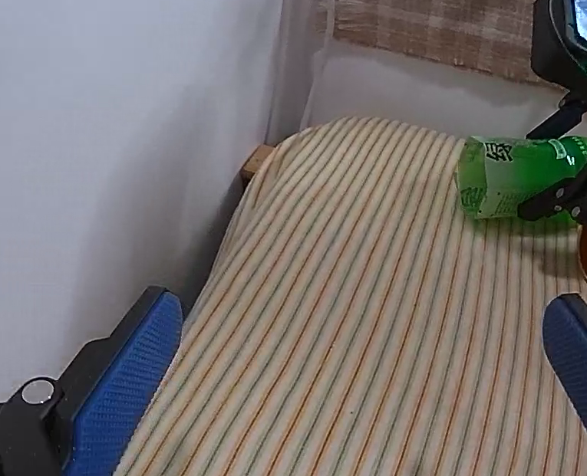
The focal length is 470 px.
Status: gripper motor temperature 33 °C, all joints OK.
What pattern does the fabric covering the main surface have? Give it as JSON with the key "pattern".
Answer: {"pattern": "striped"}
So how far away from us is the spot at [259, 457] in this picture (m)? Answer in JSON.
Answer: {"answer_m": 0.206}
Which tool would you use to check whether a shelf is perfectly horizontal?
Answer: A spirit level
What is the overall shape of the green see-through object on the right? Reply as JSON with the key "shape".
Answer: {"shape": "cylindrical"}
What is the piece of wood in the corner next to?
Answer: The white wall
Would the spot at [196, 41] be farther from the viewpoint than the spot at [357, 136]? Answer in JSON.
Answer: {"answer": false}
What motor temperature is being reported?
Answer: 33 °C
